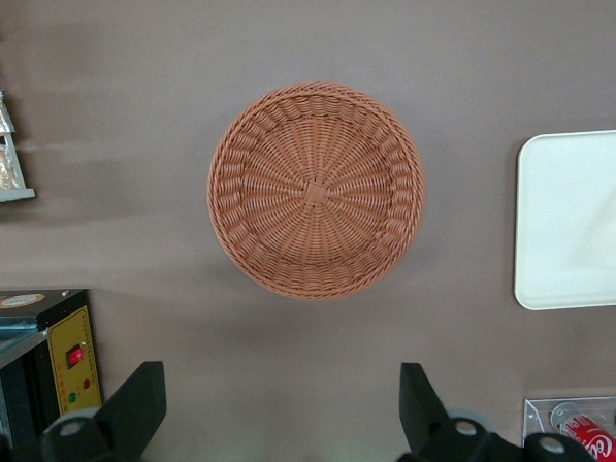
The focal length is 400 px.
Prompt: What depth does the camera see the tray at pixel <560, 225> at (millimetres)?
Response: roughly 594 millimetres

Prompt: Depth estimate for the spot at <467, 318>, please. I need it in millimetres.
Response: roughly 623 millimetres

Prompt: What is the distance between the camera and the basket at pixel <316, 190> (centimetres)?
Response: roughly 58.4 centimetres

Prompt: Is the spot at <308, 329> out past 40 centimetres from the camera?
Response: yes

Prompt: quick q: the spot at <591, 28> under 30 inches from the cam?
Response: yes

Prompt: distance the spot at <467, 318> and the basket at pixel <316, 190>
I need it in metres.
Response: roughly 0.314 metres

